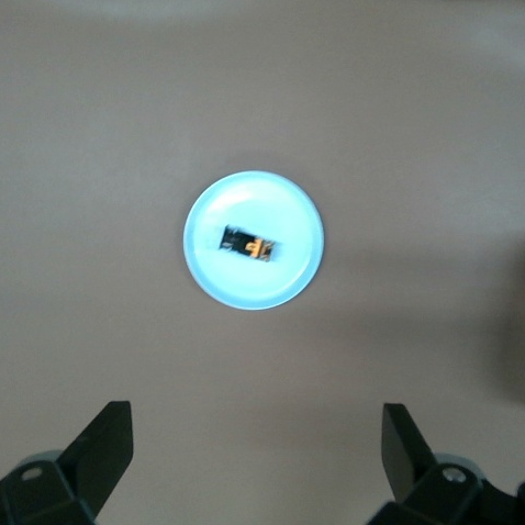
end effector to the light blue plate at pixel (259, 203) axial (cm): 42
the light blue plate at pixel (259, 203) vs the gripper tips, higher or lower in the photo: higher
